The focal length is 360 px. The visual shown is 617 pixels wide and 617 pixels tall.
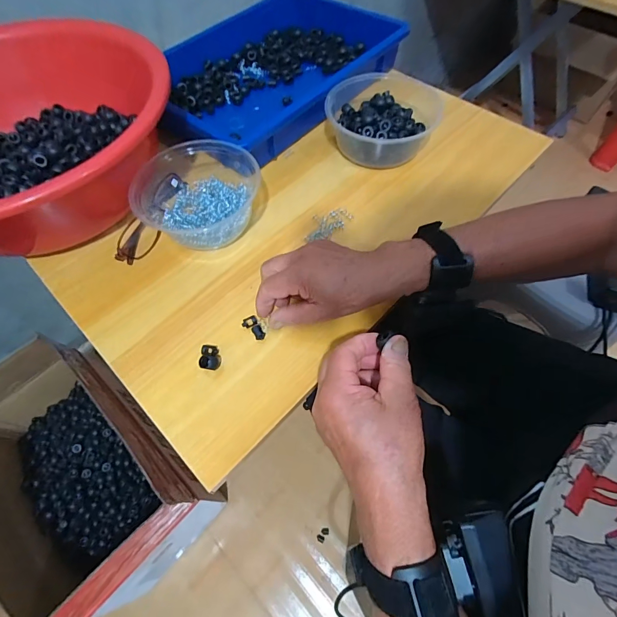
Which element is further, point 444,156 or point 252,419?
point 444,156

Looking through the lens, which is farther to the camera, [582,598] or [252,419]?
[252,419]

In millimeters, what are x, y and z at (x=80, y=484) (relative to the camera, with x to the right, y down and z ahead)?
(-372, 287, 581)

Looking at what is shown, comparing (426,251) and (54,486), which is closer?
(426,251)

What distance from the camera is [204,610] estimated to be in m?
0.634

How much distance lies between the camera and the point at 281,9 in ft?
1.928

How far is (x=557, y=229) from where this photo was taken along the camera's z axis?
0.288 meters

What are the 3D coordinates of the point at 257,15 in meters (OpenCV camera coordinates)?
(-0.084, -0.485, 0.590)

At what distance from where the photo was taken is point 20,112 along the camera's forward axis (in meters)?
0.478

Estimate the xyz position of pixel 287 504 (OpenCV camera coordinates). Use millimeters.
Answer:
(-43, 395, 721)

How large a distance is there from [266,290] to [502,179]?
351 millimetres

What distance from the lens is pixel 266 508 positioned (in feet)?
2.344

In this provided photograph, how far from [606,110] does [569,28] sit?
370mm

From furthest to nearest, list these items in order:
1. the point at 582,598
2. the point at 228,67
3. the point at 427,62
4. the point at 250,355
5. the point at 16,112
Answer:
1. the point at 427,62
2. the point at 228,67
3. the point at 16,112
4. the point at 250,355
5. the point at 582,598

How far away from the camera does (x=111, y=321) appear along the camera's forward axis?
1.197ft

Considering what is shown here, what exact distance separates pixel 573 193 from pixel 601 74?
1.225ft

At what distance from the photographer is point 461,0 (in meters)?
1.015

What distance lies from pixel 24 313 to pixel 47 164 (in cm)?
46.6

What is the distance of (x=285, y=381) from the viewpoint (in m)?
0.330

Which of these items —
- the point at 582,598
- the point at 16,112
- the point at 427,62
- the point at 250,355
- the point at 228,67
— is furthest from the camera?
the point at 427,62

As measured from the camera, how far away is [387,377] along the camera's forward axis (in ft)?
0.850

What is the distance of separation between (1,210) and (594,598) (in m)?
0.465

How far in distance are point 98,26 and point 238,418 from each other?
19.18 inches
